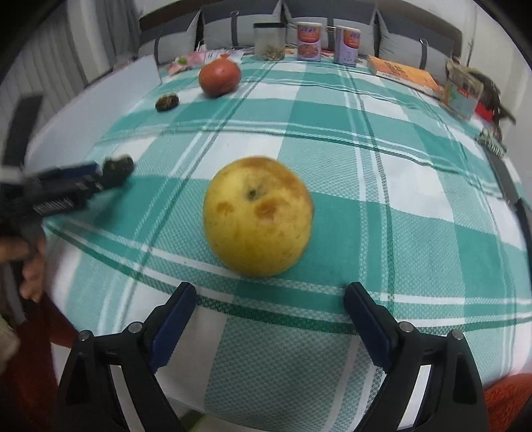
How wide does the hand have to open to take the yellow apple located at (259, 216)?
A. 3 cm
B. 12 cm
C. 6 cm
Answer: C
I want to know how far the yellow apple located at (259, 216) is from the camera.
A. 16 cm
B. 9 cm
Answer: B
